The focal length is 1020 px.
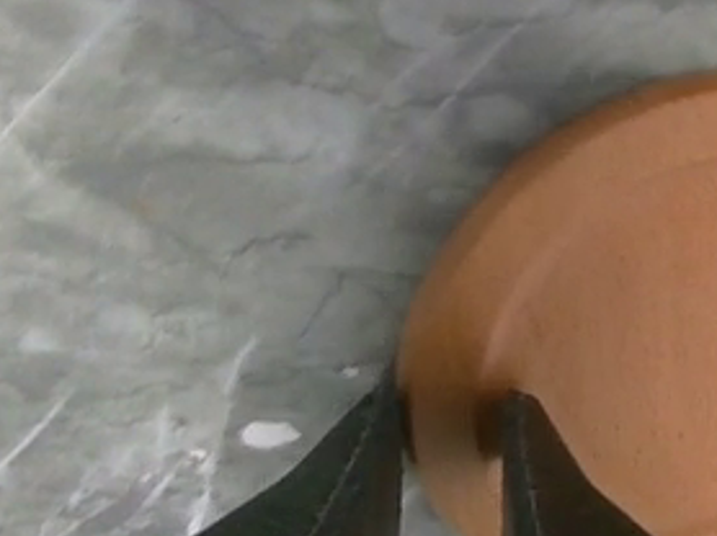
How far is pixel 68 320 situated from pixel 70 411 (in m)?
0.01

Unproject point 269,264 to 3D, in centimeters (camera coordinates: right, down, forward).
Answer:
(-1.1, 0.0, 13.7)

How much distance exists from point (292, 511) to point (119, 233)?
4.9 cm

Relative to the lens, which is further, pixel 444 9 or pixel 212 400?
pixel 212 400

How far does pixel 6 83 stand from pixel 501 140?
60 mm

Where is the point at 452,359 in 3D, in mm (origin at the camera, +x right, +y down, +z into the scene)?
(13, 13, 142)

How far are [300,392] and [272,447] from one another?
10 millimetres

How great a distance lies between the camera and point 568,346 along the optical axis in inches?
5.66

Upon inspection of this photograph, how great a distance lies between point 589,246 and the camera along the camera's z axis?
0.14 metres

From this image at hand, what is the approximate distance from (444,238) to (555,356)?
24 mm

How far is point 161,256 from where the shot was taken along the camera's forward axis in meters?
0.13

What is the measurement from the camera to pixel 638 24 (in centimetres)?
12.8

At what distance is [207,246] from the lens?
13.4 cm

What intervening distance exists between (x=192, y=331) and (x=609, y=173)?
0.06 m

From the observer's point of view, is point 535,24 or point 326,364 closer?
point 535,24

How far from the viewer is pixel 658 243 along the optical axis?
0.14m

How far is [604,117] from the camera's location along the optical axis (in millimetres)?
130

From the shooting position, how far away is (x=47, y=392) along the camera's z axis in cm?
14.2

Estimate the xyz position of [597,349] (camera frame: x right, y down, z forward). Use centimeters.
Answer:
(3.5, 1.2, 14.5)

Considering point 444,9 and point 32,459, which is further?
point 32,459

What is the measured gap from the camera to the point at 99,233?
132 mm
